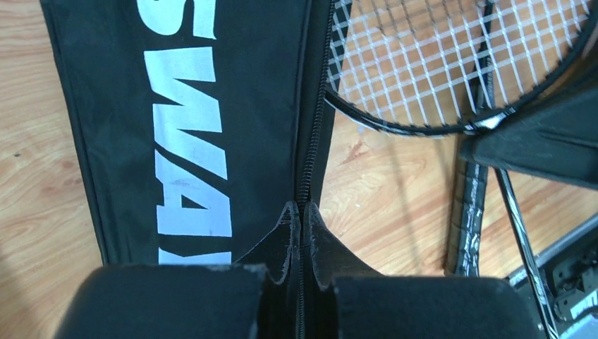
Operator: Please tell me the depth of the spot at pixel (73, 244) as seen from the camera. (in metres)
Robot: 0.192 m
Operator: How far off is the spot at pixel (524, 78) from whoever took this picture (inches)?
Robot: 11.3 in
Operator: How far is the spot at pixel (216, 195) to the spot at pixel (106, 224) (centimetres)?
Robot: 6.9 cm
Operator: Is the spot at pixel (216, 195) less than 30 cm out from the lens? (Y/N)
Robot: Y
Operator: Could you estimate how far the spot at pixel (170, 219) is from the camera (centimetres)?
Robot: 20.3 cm
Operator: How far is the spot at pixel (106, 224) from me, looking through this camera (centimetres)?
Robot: 19.0 cm
